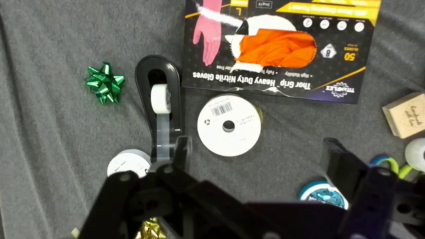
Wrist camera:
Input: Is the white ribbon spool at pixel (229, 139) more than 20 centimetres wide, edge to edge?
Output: No
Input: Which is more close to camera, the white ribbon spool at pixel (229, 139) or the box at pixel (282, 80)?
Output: The box
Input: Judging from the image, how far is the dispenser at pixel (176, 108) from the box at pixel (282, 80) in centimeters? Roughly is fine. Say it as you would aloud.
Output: Fifteen centimetres
